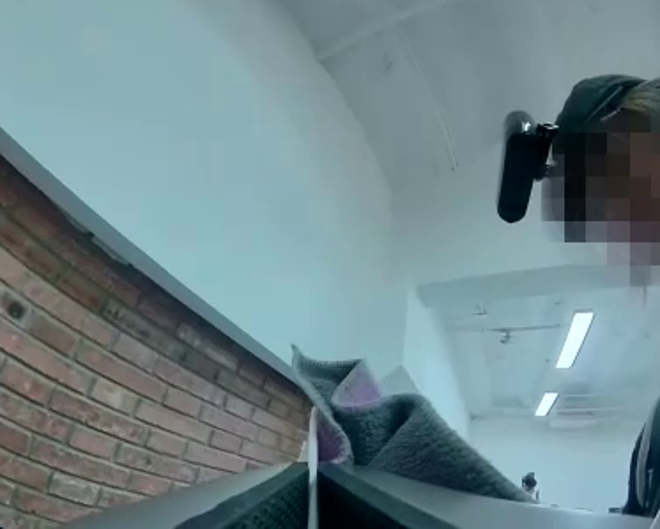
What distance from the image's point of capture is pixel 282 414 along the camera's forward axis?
34.29 inches

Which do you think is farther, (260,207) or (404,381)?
(404,381)

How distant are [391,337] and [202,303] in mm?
826

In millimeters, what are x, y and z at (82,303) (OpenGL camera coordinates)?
(-551, -56, -458)

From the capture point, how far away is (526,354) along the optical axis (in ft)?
10.653

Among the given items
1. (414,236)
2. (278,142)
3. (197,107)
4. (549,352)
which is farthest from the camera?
(549,352)

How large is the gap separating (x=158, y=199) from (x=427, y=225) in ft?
5.100

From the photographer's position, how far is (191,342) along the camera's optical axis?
0.667m

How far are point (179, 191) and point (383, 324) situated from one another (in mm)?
970

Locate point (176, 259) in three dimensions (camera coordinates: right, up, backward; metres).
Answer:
(-0.348, 0.024, -0.563)

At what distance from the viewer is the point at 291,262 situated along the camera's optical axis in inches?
35.82

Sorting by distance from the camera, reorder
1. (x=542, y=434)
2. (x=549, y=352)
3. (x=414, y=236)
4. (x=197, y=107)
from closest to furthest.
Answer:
(x=197, y=107) < (x=414, y=236) < (x=549, y=352) < (x=542, y=434)

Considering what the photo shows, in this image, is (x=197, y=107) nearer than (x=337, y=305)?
Yes

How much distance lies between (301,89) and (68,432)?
1.596m

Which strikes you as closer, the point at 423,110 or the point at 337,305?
the point at 337,305

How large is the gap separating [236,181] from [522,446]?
5.832m

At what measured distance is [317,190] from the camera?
46.18 inches

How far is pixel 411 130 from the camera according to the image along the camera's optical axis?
1854 millimetres

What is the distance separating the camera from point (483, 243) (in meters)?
1.407

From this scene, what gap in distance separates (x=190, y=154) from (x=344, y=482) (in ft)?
2.587

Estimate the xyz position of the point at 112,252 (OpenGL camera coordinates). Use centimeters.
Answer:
(-51.7, 5.6, -54.0)

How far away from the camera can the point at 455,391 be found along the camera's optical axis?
347.3 cm

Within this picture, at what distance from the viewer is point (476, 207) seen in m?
1.613
